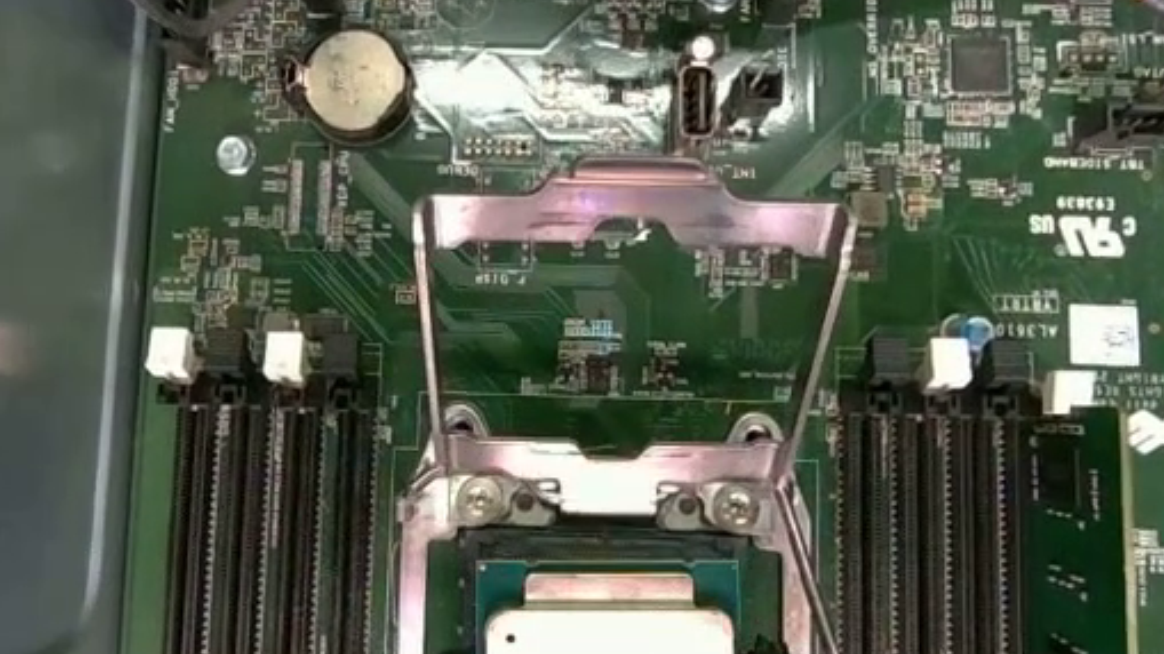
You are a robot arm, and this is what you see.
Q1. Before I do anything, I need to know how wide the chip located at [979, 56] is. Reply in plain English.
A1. A gripper closing on the chip located at [979, 56] needs an opening of about 1.2 cm.

